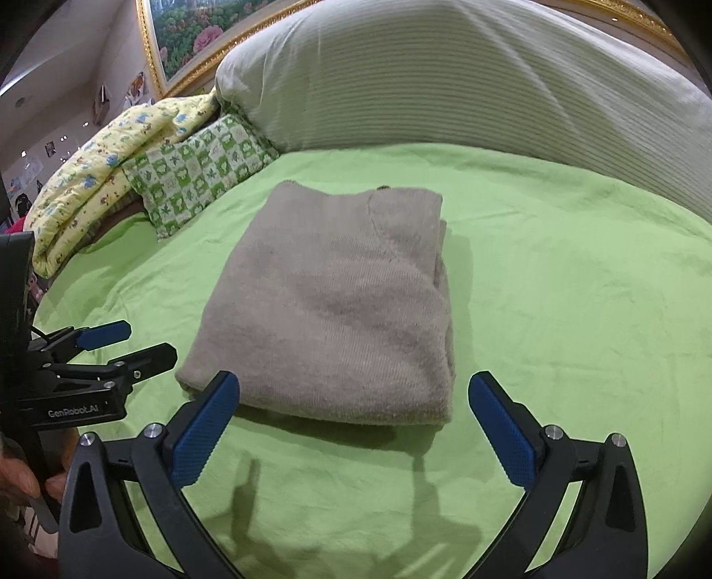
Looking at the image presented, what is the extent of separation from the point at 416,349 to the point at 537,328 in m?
0.136

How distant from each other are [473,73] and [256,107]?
462mm

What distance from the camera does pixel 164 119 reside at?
0.415 metres

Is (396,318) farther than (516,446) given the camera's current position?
Yes

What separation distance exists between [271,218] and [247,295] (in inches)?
4.14

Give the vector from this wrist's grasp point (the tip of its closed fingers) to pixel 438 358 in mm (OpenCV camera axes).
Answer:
(47, -1, 26)

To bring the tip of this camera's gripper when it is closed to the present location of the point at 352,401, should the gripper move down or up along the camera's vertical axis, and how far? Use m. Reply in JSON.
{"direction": "down", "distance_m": 0.026}

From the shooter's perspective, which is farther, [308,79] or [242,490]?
[308,79]

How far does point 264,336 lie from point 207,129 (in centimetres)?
60.1

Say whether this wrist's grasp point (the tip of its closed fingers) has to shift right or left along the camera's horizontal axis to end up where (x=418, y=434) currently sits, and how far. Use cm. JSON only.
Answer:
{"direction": "right", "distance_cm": 4.3}

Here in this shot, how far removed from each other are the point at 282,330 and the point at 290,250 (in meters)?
0.082

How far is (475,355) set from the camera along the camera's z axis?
0.213 m

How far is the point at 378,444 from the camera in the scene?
0.177 m

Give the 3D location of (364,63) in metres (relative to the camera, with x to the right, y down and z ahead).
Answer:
(0.014, -0.404, 0.351)

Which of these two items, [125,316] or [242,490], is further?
[125,316]

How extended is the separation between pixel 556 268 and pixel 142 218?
0.764 m

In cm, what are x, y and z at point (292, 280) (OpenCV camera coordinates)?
(-5.2, -1.4, 22.3)

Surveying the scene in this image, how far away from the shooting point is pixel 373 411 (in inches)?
6.07

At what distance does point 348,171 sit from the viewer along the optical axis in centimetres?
45.4

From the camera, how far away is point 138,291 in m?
0.360

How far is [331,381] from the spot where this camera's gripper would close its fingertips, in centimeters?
4.4

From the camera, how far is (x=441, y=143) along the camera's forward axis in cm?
41.6

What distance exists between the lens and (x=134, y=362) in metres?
0.110

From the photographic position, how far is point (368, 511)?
0.145 m

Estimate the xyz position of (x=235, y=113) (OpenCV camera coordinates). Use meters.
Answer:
(-0.306, -0.466, 0.540)

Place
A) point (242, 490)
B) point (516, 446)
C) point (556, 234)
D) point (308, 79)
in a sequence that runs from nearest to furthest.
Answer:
point (516, 446) → point (242, 490) → point (556, 234) → point (308, 79)

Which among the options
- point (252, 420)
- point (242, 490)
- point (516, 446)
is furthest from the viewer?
point (252, 420)
